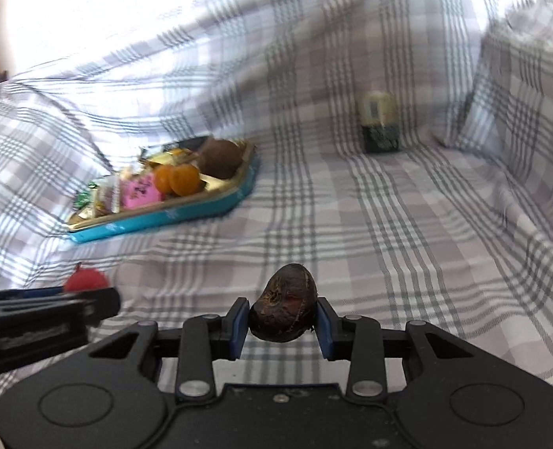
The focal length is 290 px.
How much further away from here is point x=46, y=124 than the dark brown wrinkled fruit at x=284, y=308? ~11.8 inches
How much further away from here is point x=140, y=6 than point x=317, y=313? ~10.6 inches
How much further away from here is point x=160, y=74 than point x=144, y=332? ~14.5 inches
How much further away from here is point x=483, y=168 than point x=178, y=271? ~1.7 inches
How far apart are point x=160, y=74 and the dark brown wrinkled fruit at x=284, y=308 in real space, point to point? ~19.3 inches
